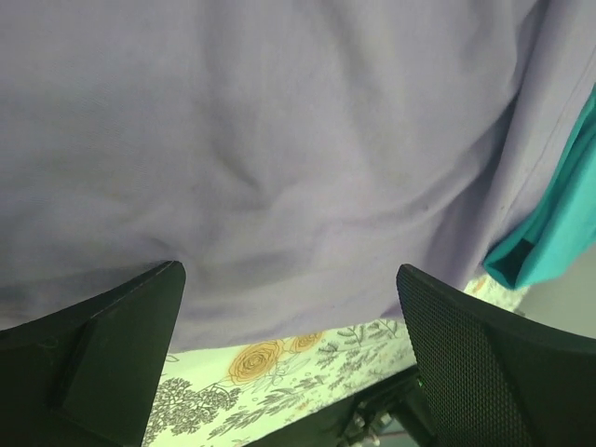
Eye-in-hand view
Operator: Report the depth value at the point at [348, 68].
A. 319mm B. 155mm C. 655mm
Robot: B. 155mm
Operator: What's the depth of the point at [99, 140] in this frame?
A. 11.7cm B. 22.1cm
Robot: A. 11.7cm
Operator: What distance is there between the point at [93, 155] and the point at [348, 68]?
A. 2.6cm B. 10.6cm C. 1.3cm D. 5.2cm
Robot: B. 10.6cm
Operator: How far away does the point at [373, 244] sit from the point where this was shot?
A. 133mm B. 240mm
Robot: B. 240mm
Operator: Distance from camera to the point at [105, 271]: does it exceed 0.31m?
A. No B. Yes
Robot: A. No
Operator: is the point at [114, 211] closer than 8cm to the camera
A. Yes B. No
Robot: B. No
